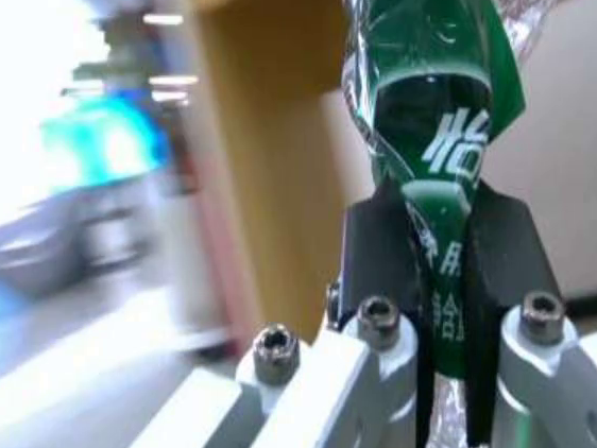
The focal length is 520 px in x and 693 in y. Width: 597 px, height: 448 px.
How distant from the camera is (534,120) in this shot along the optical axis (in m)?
1.090

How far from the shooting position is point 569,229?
1097mm

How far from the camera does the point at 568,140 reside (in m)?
1.065

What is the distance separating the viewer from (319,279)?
0.790m

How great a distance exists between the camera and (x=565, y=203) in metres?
1.091

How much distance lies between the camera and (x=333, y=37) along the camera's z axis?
0.910 metres

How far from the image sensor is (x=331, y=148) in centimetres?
88.1
